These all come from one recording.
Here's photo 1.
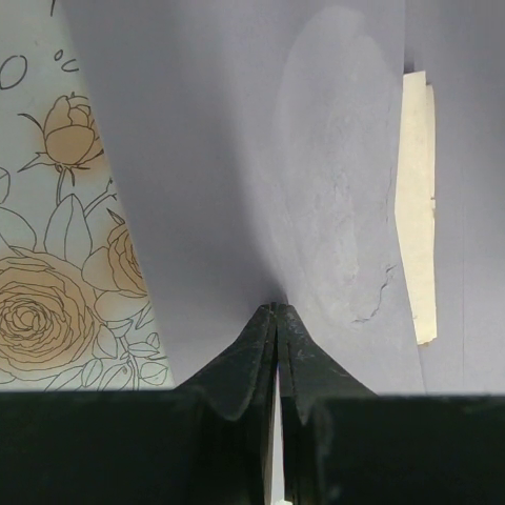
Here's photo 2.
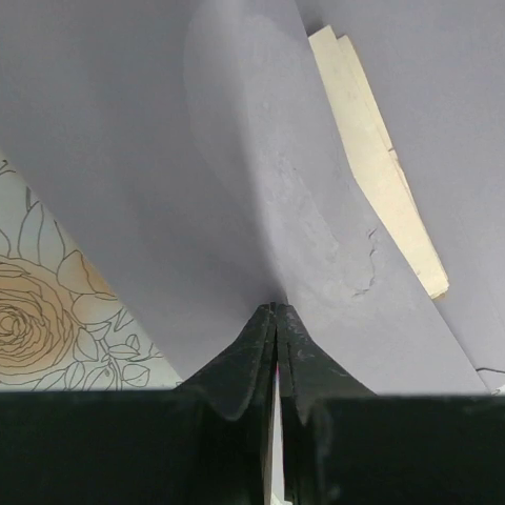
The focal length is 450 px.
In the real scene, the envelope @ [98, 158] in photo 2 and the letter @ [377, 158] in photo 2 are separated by 3 inches, point to point.
